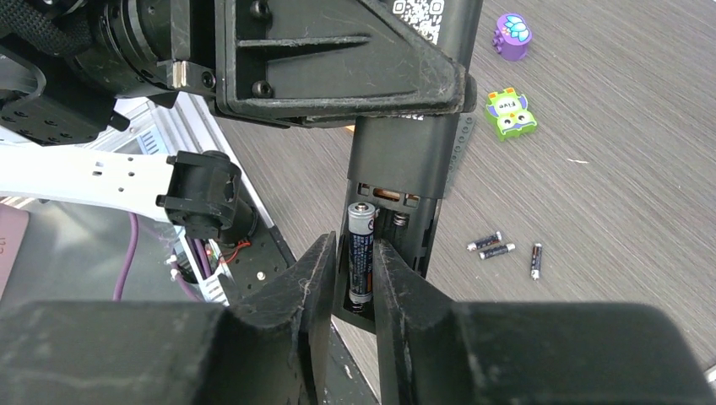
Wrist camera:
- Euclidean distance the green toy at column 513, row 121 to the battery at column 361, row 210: 418 millimeters
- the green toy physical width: 52 millimeters
